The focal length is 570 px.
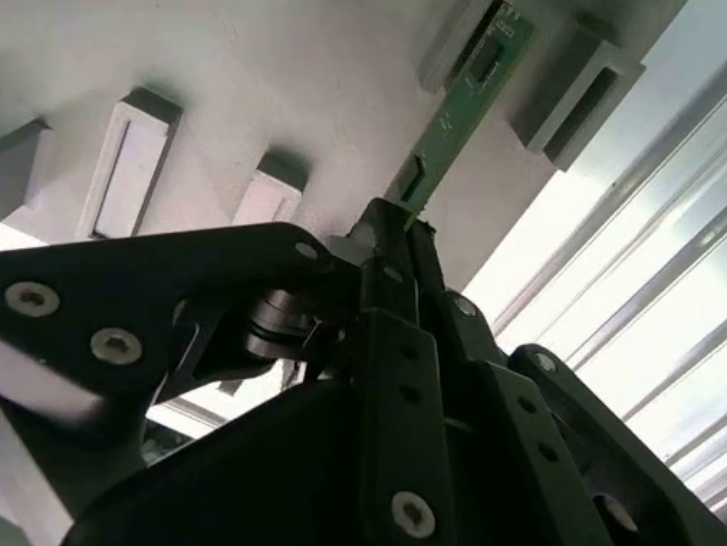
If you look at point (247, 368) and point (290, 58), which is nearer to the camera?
point (247, 368)

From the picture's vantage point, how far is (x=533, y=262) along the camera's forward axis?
22.2cm

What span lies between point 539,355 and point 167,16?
0.145 m

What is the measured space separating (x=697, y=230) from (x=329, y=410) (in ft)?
0.612

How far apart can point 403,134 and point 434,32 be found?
3.3 centimetres

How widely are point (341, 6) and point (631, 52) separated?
0.089 meters

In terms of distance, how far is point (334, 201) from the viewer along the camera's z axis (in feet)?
0.662

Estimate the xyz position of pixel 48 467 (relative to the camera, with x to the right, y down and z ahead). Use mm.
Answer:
(-36, 22, 64)

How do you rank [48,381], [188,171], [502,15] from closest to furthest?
[48,381] → [502,15] → [188,171]

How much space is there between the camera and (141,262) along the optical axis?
0.286ft

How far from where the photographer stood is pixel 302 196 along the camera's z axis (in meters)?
0.201

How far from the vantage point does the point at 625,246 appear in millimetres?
216

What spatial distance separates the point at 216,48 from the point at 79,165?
6.7 cm

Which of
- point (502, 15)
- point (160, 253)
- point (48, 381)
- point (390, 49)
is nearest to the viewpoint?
point (48, 381)

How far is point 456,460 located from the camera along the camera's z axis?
0.281 ft

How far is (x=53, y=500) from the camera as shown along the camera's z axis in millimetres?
62

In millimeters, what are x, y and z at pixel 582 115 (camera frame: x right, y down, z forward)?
(63, -45, 163)

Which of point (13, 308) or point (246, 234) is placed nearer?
point (13, 308)

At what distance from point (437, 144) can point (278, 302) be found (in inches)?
2.75

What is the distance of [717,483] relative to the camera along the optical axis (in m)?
0.283

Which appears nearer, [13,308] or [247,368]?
[13,308]

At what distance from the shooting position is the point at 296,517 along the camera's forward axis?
65 millimetres

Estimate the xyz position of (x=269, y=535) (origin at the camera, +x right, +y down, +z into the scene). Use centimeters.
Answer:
(-1.0, 2.8, 6.1)
